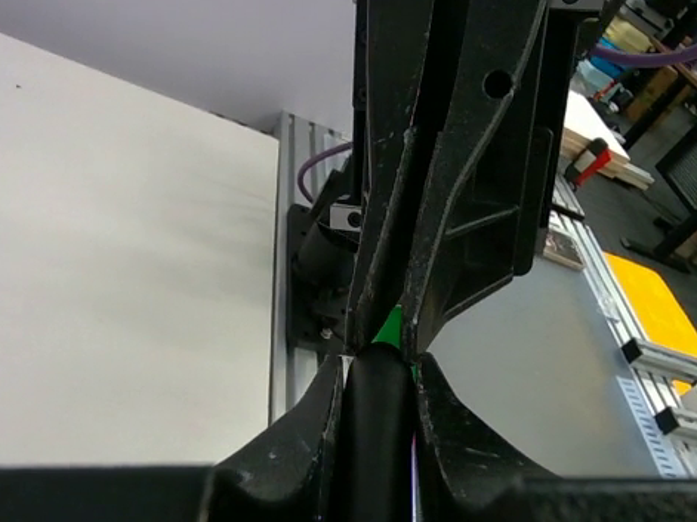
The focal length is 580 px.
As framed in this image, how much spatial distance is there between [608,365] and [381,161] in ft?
2.287

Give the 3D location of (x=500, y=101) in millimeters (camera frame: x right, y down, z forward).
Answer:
(41, -42, 154)

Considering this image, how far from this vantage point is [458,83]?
0.519 feet

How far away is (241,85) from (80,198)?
315 mm

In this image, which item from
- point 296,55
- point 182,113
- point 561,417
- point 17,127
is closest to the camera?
point 17,127

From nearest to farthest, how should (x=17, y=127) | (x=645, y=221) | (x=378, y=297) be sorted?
(x=378, y=297) < (x=17, y=127) < (x=645, y=221)

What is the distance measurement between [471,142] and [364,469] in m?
0.092

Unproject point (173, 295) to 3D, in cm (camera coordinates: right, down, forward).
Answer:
(-14.9, 3.0, 50.8)

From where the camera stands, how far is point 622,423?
0.666 meters

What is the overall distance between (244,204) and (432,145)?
497mm

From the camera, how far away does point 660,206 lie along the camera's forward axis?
4098mm

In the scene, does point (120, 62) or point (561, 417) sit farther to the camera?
point (120, 62)

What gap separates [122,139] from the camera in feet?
2.047

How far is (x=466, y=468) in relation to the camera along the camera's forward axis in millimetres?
75

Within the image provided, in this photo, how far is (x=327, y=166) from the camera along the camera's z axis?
768mm

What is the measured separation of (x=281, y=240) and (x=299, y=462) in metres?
0.545

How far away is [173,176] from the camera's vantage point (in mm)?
618

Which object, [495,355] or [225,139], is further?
[225,139]

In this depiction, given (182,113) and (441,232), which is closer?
(441,232)

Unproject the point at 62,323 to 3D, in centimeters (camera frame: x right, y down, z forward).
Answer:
(-21.2, 4.7, 44.2)

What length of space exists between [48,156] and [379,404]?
0.543 m

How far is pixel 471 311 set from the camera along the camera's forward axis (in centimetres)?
68.5

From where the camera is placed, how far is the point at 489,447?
0.085 metres
